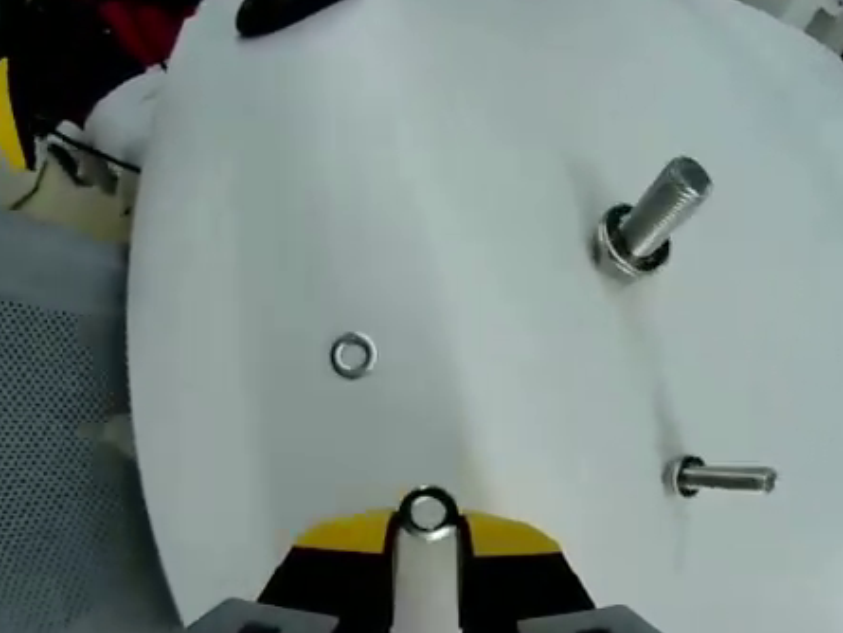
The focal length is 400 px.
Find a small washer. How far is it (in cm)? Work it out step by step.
Location: (351, 370)
Edges: (353, 332), (353, 379)
Size in the image = 379 − 332 = 47 px
Actual size ≈ 2.0 cm
Distance from the camera = focal length × actual size ÷ size in the image = 400 × 2.0 ÷ 47 = 17.0 cm
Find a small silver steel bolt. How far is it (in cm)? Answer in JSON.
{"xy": [688, 474], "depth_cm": 12.9}
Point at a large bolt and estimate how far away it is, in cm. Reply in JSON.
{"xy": [633, 232], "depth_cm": 14.2}
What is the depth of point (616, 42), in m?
0.215
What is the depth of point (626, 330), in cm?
16.1
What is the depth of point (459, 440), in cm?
15.3
